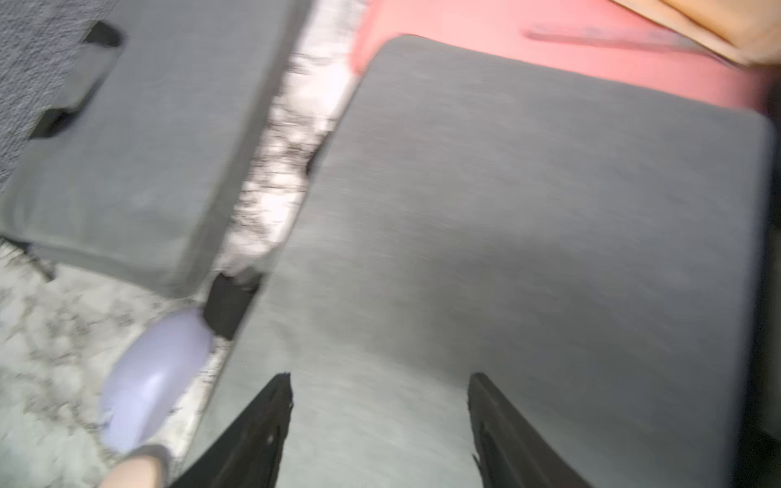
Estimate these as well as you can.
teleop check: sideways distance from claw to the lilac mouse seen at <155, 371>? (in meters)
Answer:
0.181 to the left
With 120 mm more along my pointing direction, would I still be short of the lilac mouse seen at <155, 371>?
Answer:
No.
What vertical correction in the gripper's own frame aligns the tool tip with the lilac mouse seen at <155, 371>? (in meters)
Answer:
0.093 down
